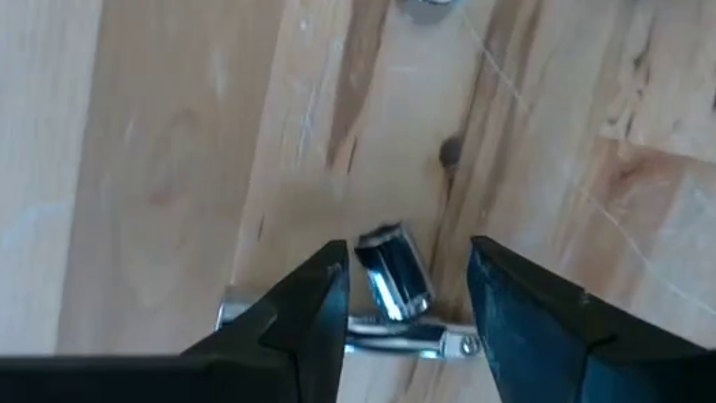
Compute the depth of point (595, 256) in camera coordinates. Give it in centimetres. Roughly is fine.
about 12 centimetres

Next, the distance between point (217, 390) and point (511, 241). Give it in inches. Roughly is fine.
about 4 inches

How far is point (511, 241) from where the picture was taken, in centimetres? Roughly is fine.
about 12 centimetres

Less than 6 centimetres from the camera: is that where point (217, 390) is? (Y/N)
Y

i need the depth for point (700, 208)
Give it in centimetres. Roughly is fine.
about 12 centimetres

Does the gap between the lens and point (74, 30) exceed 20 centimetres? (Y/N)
N

